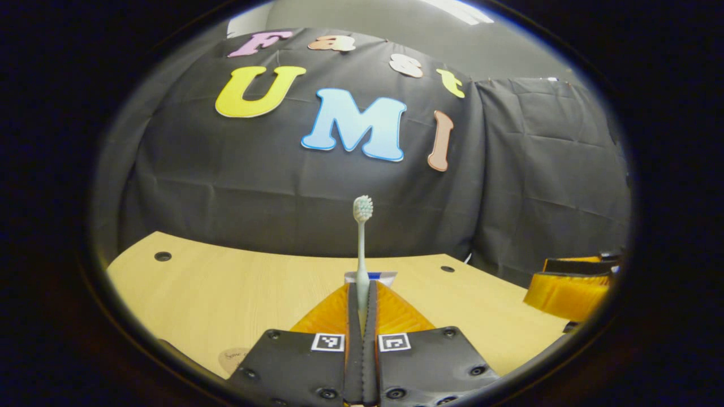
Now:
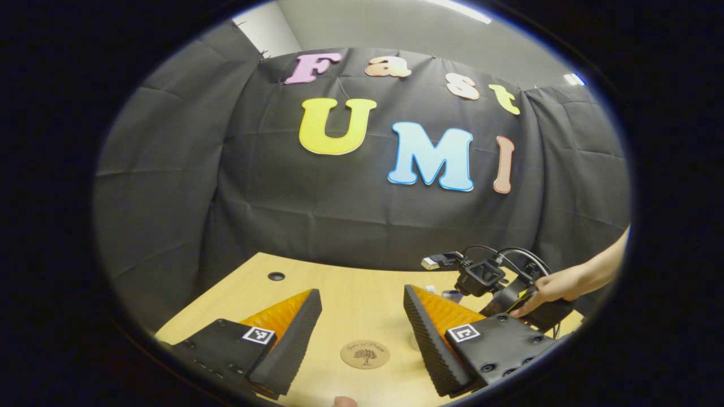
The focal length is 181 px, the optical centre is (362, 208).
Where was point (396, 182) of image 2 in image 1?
[311, 147]
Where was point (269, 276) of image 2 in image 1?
[156, 256]
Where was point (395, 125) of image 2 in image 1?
[320, 91]
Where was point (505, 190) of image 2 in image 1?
[441, 168]
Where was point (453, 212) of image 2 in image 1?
[378, 184]
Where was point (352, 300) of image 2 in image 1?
[241, 289]
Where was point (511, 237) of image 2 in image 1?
[449, 220]
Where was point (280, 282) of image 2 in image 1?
[164, 263]
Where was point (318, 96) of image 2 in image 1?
[251, 65]
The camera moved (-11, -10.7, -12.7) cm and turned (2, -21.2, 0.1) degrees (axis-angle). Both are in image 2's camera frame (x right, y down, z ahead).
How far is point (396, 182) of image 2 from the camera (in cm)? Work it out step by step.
In image 1: (311, 147)
Lens distortion: too large to triangulate
Depth by eye ≈ 80.4 cm
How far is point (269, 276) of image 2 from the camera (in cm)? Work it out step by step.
In image 1: (156, 256)
Lens distortion: too large to triangulate
Depth by eye ≈ 52.1 cm
